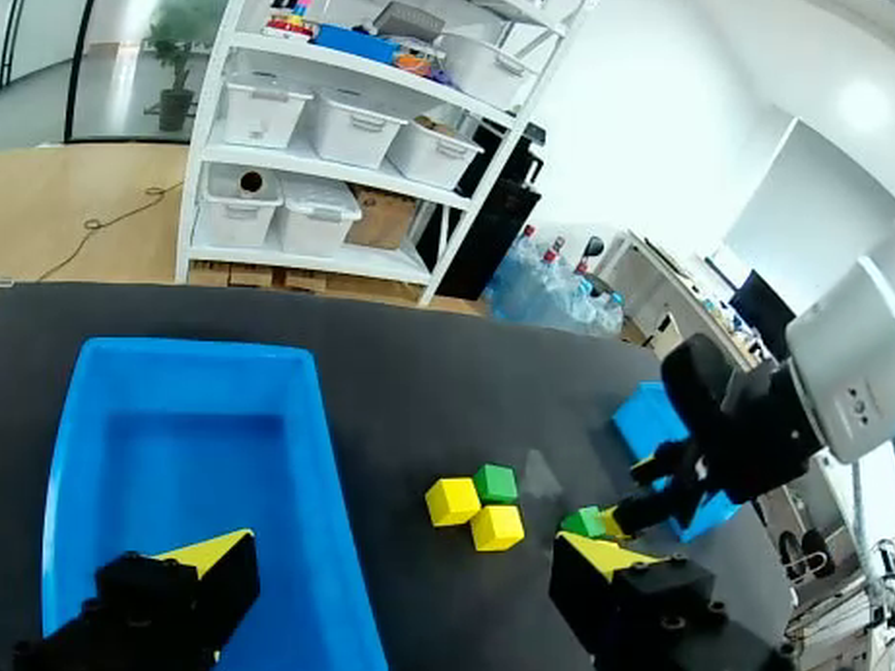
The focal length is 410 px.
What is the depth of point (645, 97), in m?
1.688
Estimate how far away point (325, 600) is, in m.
0.231
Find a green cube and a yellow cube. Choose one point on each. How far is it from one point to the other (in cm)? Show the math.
Green cube: at (494, 481), depth ≈ 34.2 cm
Yellow cube: at (451, 497), depth ≈ 31.4 cm
Offset across the image ≈ 4.1 cm
Depth offset = 34.2 - 31.4 = 2.8 cm
Distance = √(offset across the image² + depth offset²) = √(4.1² + 2.8²) = 5.0 cm
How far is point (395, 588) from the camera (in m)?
0.274
